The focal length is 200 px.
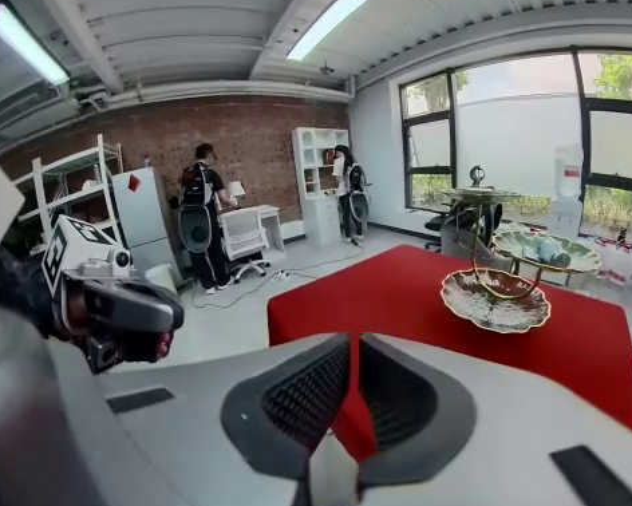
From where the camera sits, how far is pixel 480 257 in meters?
0.815

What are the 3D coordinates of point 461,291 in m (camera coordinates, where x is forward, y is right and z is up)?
(0.421, 0.356, -0.104)

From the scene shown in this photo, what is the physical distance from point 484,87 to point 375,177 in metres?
2.358

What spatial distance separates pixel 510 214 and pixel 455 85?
2.060 meters

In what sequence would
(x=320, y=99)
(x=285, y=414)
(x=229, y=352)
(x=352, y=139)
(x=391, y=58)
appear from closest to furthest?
(x=285, y=414), (x=229, y=352), (x=391, y=58), (x=320, y=99), (x=352, y=139)

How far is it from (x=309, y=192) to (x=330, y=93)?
182.6cm

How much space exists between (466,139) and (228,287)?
12.380 ft

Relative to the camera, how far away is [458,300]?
39.6 centimetres

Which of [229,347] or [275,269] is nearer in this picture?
[229,347]

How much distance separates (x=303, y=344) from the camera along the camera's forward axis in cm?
10.0

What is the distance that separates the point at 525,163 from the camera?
4.941ft

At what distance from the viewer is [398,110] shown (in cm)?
277.1

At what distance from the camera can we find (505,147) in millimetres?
1663

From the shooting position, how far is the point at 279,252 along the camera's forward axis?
3127 millimetres

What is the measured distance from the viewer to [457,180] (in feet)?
7.895

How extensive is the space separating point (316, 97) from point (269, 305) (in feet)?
12.506

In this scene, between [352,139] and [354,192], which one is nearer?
[354,192]

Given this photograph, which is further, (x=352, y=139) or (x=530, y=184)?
(x=352, y=139)

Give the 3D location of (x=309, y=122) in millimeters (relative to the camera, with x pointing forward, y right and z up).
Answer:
(3349, -190, 2404)

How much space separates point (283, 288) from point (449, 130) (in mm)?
3192

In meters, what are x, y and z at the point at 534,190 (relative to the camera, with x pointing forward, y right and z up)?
(1.508, 2.629, 0.720)

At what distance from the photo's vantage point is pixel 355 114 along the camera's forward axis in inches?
135.51

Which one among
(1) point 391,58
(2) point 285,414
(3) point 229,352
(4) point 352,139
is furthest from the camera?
(4) point 352,139
